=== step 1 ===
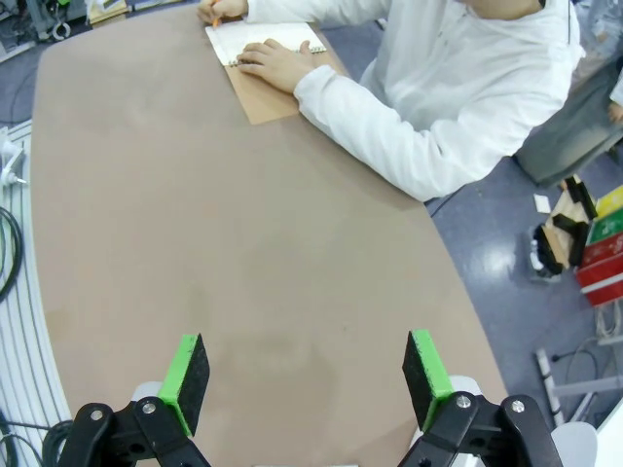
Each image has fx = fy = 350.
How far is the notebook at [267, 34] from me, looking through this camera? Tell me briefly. Looks like 614 mm.
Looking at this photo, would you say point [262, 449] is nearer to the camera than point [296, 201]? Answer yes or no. Yes
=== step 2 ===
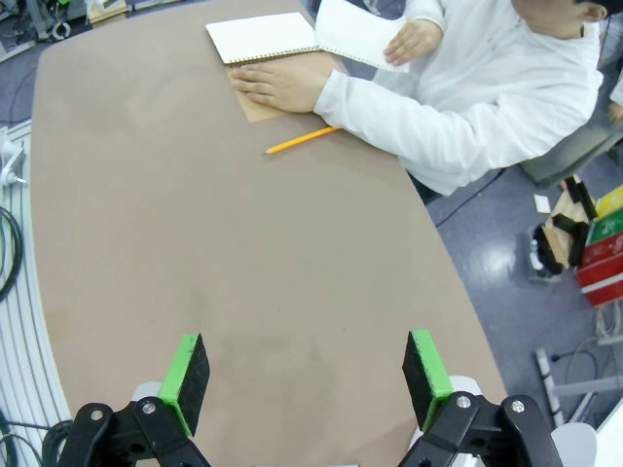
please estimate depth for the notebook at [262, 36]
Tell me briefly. 610 mm or so.
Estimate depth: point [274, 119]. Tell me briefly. Roughly 549 mm.
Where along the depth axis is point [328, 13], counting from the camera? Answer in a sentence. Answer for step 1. That's 654 mm.
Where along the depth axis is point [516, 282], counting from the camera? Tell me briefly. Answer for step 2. Roughly 1643 mm.
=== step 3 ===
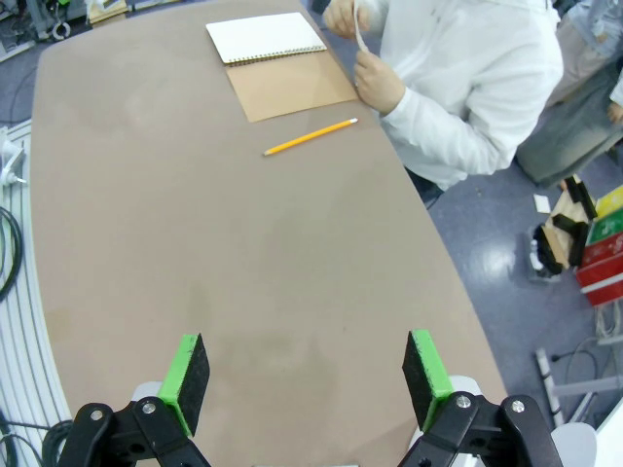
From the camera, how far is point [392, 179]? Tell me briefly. Depth: 556 mm.
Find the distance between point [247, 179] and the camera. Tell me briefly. Maybe 503 mm.
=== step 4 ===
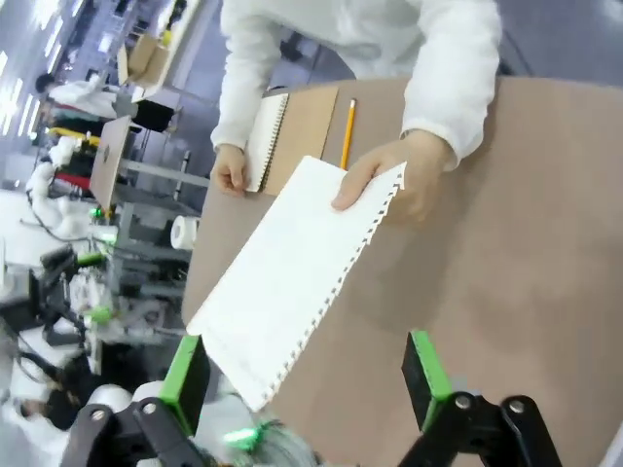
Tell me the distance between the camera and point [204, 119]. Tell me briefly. About 3099 mm from the camera.
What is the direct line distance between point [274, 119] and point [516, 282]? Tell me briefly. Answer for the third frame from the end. Approximately 1635 mm.
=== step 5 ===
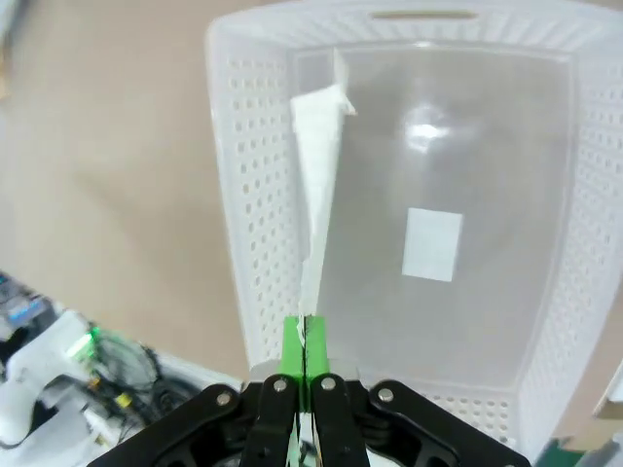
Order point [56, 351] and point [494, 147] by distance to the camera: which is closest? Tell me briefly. Closer: point [494, 147]
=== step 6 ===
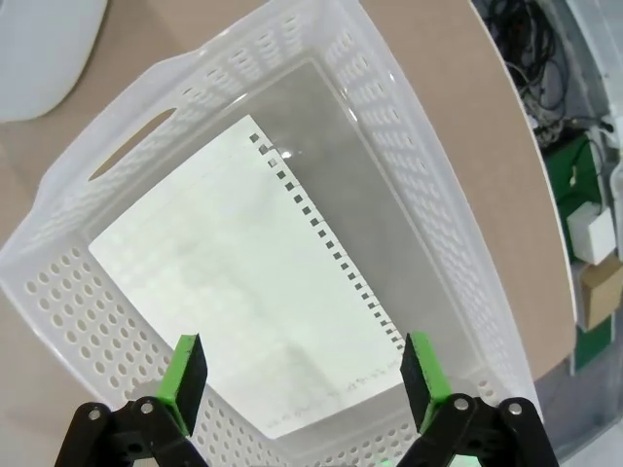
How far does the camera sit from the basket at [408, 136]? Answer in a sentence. The depth is 134 mm.
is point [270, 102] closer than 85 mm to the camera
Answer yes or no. No
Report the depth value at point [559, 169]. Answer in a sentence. I'd estimate 860 mm.
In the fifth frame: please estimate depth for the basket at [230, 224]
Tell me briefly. 200 mm.
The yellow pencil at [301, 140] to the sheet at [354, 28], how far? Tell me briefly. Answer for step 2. Around 301 mm, point to point.
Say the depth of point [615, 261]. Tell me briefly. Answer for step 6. Maybe 862 mm.
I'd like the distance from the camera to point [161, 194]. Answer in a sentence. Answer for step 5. I'd estimate 310 mm.
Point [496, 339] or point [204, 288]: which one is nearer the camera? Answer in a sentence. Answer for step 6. I'd say point [496, 339].
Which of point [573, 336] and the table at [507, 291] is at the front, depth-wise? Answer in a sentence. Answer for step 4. It looks like point [573, 336] is nearer.
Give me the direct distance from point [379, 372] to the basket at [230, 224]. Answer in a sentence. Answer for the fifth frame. The distance is about 187 mm.
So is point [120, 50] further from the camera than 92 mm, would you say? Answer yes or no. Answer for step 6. Yes
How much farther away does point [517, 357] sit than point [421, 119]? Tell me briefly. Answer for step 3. Just about 926 mm.
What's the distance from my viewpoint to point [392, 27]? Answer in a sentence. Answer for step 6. The depth is 172 mm.
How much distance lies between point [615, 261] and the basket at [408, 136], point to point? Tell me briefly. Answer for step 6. Somewhere around 1222 mm.
